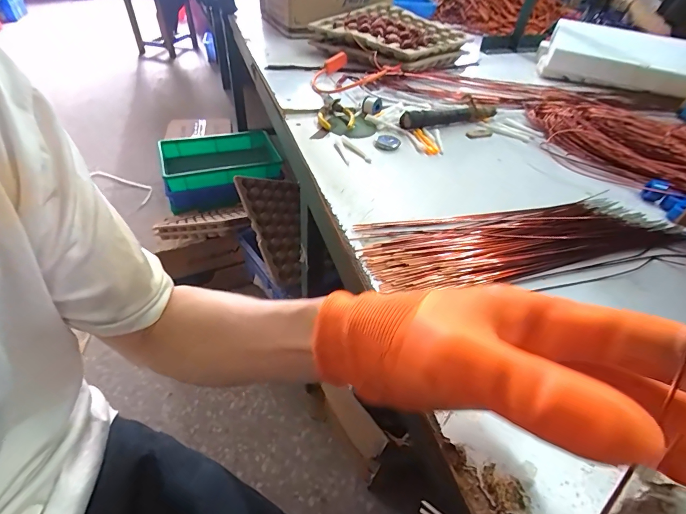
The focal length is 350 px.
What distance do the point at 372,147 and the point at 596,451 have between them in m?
0.488

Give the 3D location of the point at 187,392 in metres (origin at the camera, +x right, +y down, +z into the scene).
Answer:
(-0.426, 0.374, 0.974)

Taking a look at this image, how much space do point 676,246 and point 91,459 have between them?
671 mm

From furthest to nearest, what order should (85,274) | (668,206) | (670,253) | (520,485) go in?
(668,206)
(670,253)
(85,274)
(520,485)

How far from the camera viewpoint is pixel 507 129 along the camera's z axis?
630 millimetres

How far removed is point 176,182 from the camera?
1253 millimetres

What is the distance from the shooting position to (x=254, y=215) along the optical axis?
852mm

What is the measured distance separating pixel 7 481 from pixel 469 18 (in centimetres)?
156.8

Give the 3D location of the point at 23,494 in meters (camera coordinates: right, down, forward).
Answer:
(-0.254, 0.189, 0.282)

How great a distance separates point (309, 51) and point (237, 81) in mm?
954

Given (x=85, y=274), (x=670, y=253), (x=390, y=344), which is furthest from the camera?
(x=670, y=253)

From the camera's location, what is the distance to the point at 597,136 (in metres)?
0.549

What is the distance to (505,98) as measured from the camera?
0.744 metres

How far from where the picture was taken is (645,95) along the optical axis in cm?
82.0

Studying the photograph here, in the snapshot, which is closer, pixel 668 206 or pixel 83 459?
pixel 83 459

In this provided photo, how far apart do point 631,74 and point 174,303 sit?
1.028m

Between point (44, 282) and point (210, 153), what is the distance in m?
1.351

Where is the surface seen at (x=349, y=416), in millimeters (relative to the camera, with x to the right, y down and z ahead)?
(14, 326, 723)

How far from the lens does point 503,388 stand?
0.452 ft

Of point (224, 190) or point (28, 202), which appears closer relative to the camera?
point (28, 202)

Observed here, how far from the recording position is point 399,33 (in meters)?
0.792

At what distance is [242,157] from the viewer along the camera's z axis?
146.9 centimetres

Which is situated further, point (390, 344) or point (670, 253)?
point (670, 253)
